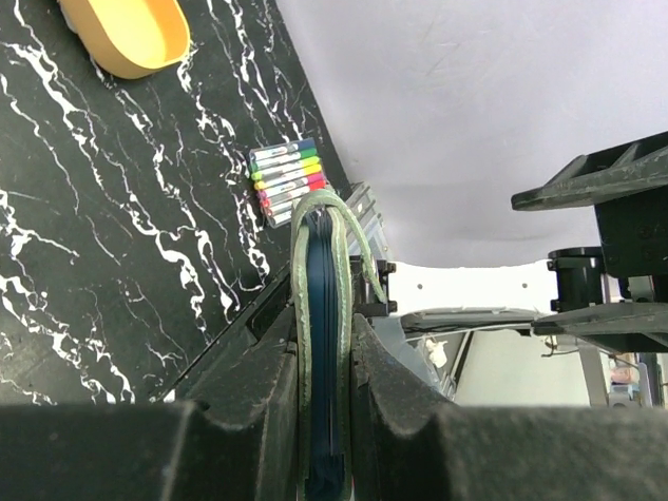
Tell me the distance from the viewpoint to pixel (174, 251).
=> 0.480 m
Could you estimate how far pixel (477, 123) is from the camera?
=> 0.684 m
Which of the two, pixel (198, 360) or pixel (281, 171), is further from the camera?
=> Pixel (281, 171)
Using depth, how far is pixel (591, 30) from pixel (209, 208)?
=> 0.516 m
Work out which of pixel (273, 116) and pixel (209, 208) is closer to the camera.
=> Pixel (209, 208)
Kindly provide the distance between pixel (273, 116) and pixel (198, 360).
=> 0.349 m
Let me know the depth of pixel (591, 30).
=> 0.563 m
